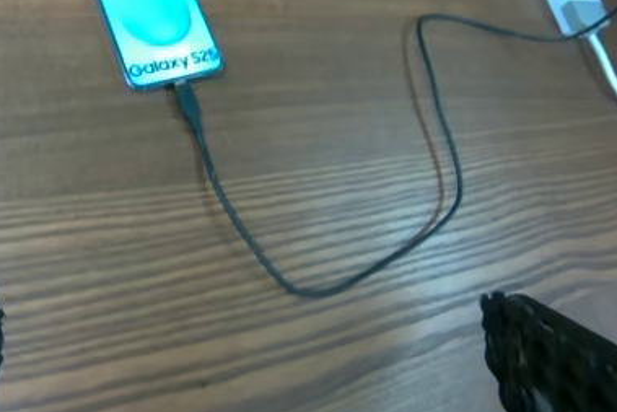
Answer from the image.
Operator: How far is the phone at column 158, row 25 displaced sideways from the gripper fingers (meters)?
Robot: 0.07 left
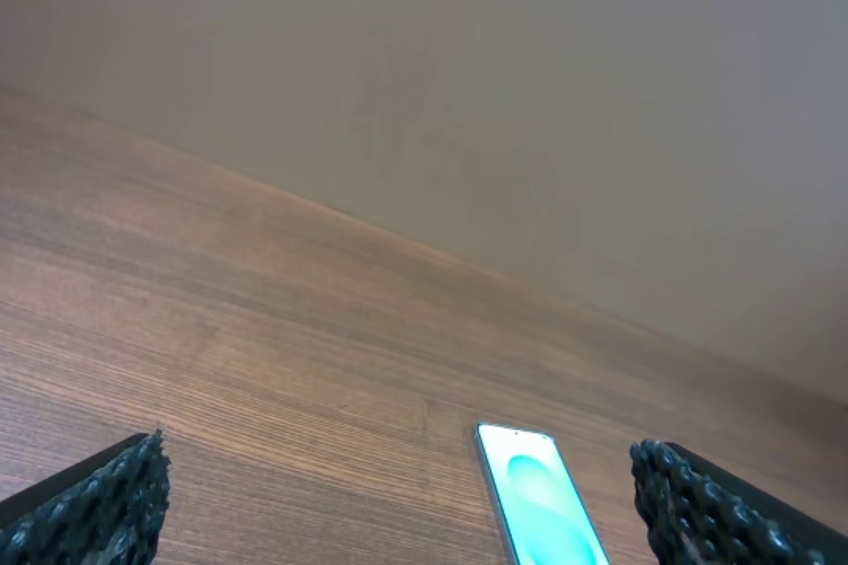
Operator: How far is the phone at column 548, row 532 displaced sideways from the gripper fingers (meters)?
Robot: 0.09 right
